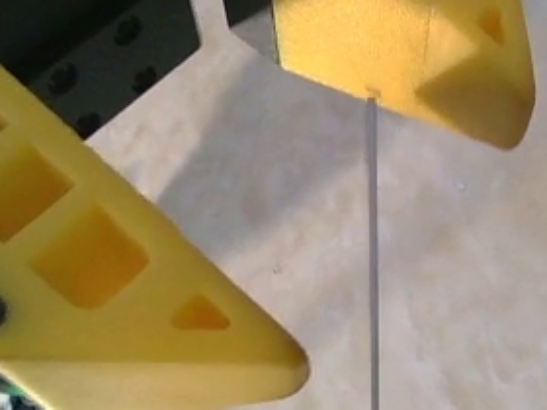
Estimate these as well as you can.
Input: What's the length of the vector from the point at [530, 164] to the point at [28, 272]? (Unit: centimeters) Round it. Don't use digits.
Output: Twenty-two centimetres.
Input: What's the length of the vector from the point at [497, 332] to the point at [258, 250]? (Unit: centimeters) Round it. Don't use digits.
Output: Fifteen centimetres.
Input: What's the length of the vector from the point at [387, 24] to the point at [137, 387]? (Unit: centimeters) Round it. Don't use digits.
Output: Seven centimetres.
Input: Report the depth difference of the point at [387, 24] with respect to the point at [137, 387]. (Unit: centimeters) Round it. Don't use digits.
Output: Three centimetres.
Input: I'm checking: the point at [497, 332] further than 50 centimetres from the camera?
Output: No.
